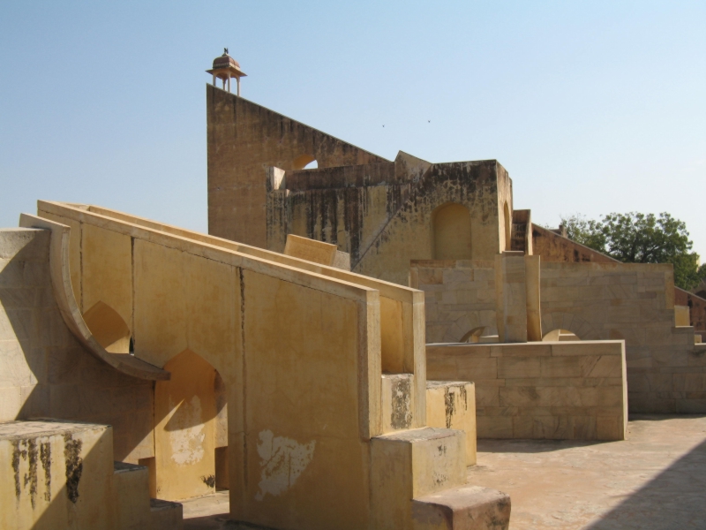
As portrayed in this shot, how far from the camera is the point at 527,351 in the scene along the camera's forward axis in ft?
30.2

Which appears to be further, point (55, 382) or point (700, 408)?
point (700, 408)

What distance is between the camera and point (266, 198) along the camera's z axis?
19.9m

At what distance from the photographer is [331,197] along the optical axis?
18.1 meters

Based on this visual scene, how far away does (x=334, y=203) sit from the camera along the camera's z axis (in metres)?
18.1

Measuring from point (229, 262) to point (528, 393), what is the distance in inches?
183

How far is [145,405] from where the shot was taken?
6.95 m

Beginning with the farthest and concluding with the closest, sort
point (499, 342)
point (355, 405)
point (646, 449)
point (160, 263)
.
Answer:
point (499, 342), point (646, 449), point (160, 263), point (355, 405)

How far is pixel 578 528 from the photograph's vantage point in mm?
5711

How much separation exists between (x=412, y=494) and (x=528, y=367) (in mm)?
4391

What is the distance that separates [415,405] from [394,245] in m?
11.4

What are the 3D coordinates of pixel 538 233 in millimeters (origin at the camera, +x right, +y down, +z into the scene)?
(4817, -812, 19609)

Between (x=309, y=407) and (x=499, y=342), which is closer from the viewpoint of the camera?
(x=309, y=407)

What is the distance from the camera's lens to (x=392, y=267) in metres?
17.2

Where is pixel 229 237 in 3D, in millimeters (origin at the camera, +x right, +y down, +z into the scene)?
(-3612, -816, 22188)

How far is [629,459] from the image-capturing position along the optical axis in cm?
800

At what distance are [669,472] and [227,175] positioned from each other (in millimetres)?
17537

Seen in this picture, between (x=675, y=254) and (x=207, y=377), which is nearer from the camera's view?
(x=207, y=377)

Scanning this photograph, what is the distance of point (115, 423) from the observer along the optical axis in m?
6.58

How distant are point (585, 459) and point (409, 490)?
141 inches

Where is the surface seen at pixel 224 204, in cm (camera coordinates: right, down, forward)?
(-384, -181, 2262)

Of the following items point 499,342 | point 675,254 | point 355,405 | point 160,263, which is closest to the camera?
point 355,405

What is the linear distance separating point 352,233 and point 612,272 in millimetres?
7047
